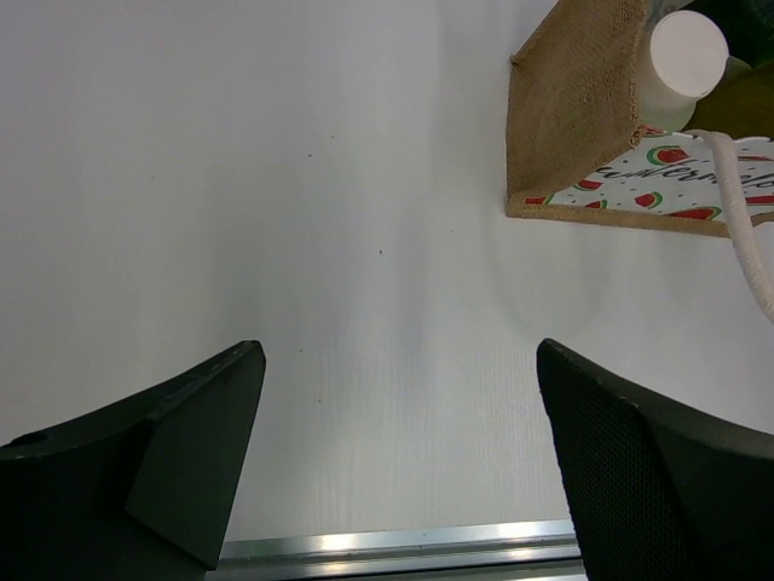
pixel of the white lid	x=687, y=55
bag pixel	x=581, y=109
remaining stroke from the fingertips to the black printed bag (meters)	Not visible.
